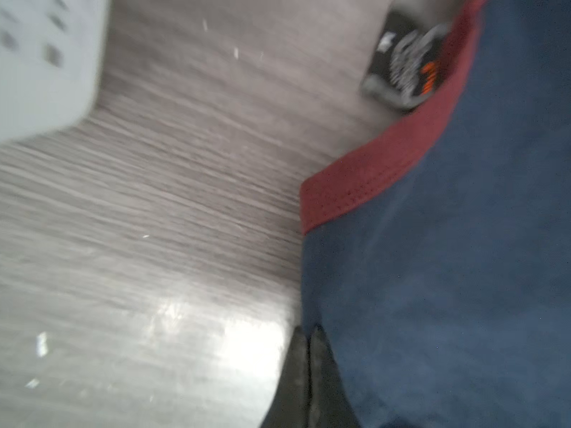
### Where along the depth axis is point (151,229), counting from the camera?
Around 109 mm

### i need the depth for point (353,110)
Around 108 mm

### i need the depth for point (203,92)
Around 102 mm

